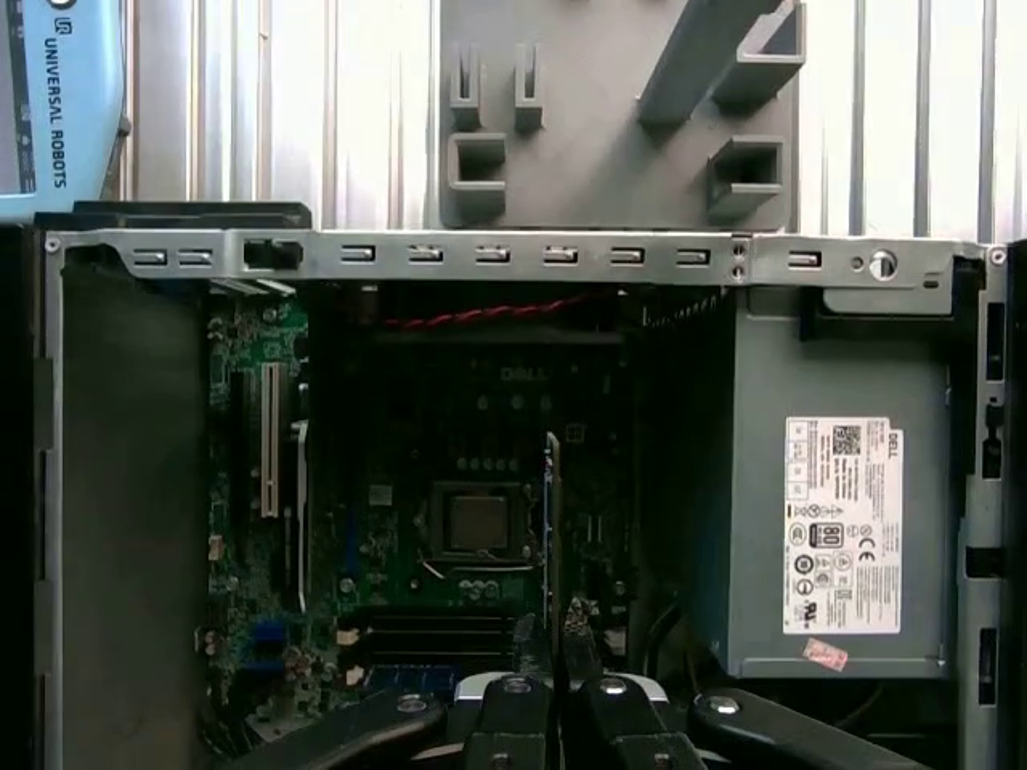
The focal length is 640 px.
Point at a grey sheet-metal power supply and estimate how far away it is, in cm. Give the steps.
Pixel: (835, 483)
Edges: (803, 321), (803, 676)
Size in the image = 676 - 321 = 355 px
Actual size ~ 12.7 cm
Depth = focal length * actual size / size in the image = 640 * 12.7 / 355 = 22.9 cm
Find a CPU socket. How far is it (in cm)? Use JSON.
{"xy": [477, 525], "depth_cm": 36.1}
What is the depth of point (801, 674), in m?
0.226
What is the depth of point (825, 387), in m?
0.224
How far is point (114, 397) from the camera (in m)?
0.286
